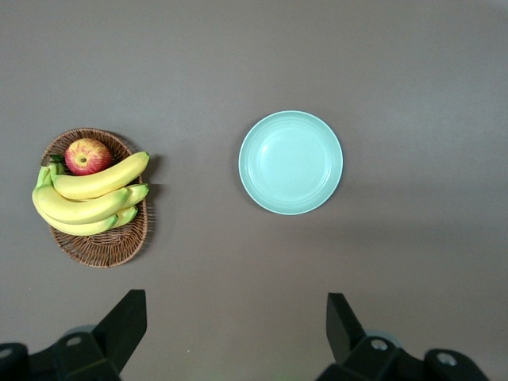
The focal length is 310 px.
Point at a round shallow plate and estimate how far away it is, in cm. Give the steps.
Position in the image: (290, 162)
Edges: (290, 110), (290, 214)
Span in the image = 214 - 110 = 104 px
Real span ≈ 19.9 cm
Distance from the camera = focal length * real span / span in the image = 310 * 19.9 / 104 = 59.3 cm
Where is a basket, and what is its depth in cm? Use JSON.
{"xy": [108, 249], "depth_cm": 63.8}
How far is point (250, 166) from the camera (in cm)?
60.3
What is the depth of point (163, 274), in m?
0.654
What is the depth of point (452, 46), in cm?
57.3
